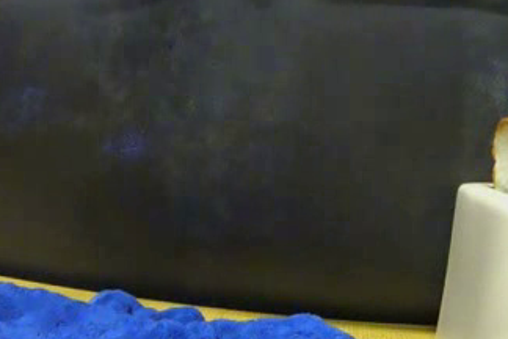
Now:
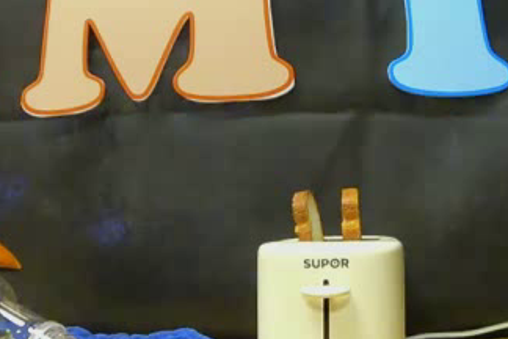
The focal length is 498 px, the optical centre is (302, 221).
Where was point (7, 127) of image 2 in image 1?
[32, 2]
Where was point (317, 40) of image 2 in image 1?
out of view
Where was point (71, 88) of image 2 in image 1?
out of view
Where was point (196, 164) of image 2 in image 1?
[324, 64]
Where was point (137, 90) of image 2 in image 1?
out of view
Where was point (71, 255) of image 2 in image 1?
[114, 188]
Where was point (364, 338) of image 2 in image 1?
out of view
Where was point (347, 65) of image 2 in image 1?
out of view
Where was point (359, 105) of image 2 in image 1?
out of view
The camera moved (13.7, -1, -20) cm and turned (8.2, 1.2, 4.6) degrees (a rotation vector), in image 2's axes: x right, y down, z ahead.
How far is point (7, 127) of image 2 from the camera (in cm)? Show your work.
Same point in image 1: (32, 2)
Lens distortion: too large to triangulate
Depth by eye ≈ 62.6 cm
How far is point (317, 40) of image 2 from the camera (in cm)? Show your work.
Same point in image 1: out of view, so can't triangulate
Depth by eye ≈ 61.4 cm
